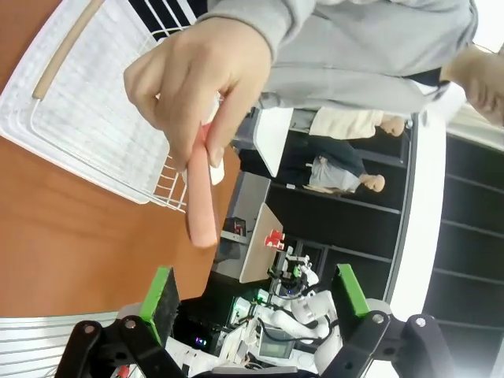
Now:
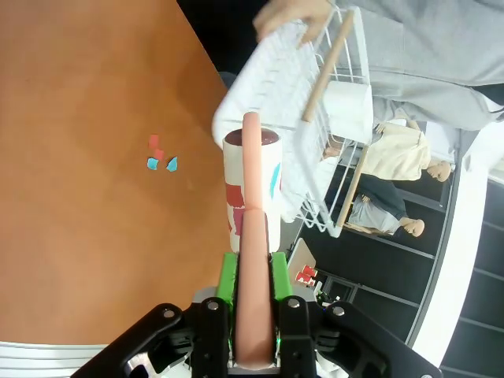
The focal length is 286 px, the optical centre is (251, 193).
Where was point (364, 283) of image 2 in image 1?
[334, 244]
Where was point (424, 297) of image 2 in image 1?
[395, 252]
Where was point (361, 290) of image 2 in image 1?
[332, 250]
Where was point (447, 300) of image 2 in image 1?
[418, 252]
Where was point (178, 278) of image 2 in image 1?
[146, 243]
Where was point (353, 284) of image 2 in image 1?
[323, 246]
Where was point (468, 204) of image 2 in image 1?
[429, 158]
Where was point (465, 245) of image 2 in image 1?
[430, 198]
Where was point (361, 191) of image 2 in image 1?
[318, 153]
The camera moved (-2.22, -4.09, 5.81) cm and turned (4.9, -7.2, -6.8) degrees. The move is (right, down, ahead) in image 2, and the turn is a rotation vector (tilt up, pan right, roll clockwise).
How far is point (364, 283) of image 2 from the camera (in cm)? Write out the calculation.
Match in image 1: (334, 244)
Lens distortion: too large to triangulate
Depth ≈ 430.9 cm
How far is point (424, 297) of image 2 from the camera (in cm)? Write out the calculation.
Match in image 1: (395, 252)
Lens distortion: too large to triangulate
Depth ≈ 389.9 cm
